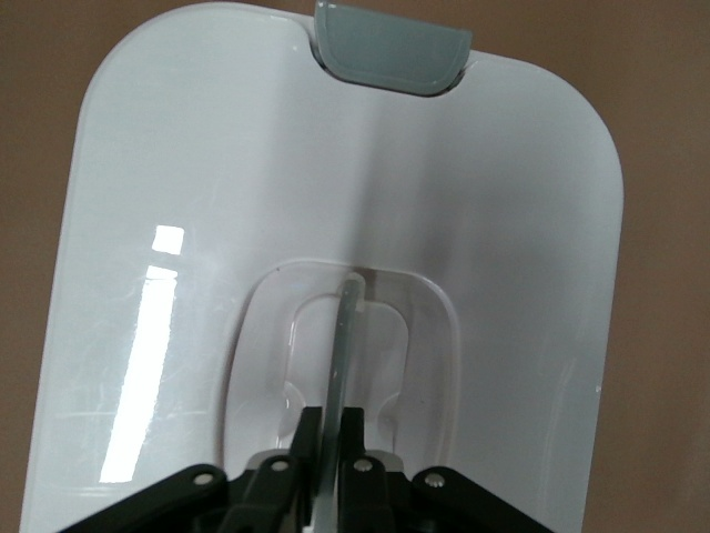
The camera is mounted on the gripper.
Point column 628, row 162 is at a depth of 35.3 centimetres.
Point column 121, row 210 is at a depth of 16.5 centimetres.
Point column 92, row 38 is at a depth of 29.6 centimetres.
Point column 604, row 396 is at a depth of 35.7 centimetres.
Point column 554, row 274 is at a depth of 19.4 centimetres.
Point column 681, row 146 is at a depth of 35.9 centimetres.
